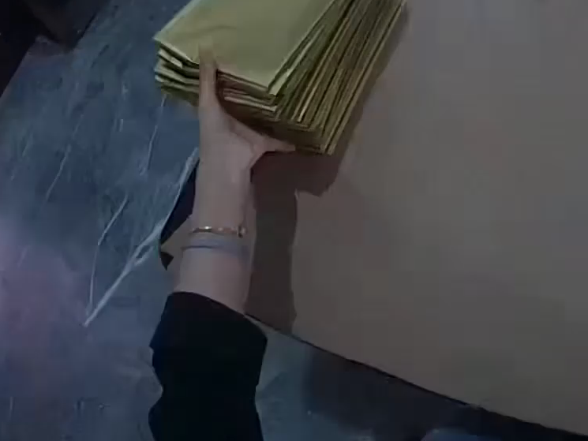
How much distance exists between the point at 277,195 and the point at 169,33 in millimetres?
224

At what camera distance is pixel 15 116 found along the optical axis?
6.363 feet

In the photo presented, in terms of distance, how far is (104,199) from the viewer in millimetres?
1514

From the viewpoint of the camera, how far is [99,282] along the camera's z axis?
4.451 feet

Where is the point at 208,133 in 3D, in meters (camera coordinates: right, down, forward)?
(-0.085, -0.080, 0.459)

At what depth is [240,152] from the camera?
45.9 cm

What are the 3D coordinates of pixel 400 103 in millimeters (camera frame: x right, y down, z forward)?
(118, -131, 522)

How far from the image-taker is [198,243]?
42.9 cm

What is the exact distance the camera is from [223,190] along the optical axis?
444 millimetres

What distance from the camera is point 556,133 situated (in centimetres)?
43.5

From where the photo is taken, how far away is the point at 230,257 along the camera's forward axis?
1.419ft

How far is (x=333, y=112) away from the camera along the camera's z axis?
547mm

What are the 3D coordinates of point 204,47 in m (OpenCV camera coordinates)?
(-0.103, -0.175, 0.485)
